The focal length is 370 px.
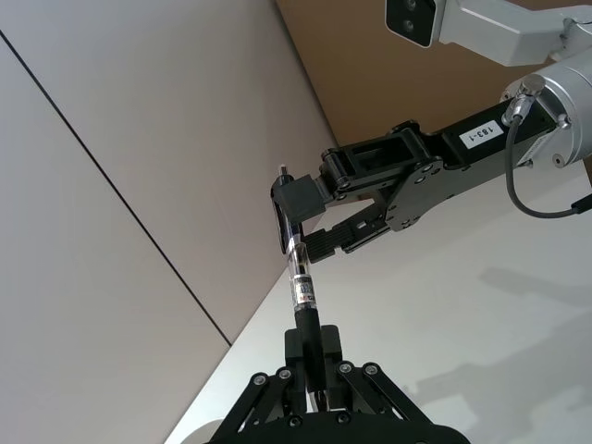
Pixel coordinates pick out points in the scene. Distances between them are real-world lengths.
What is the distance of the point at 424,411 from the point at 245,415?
0.292m

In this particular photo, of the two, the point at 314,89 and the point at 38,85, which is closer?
the point at 38,85

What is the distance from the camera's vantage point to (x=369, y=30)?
0.720 m

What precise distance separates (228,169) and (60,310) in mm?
338

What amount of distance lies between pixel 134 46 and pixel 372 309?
20.26 inches

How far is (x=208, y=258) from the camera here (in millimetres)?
588

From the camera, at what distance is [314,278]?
0.654 metres

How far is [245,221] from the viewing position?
66.2 cm

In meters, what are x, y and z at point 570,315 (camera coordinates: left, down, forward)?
(-0.282, 0.102, 0.373)

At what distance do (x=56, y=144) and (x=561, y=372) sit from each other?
590 mm

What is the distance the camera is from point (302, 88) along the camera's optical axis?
0.857 m

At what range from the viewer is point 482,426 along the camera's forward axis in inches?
12.78

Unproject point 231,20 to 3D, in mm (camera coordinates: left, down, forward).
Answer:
(126, -378, 696)

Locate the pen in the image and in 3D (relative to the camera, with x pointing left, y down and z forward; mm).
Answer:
[301, 288], at (-2, 36, 184)

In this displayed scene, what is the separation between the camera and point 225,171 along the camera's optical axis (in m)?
0.640

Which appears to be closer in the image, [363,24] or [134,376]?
[134,376]

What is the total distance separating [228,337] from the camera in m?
0.593

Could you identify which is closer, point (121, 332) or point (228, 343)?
point (121, 332)
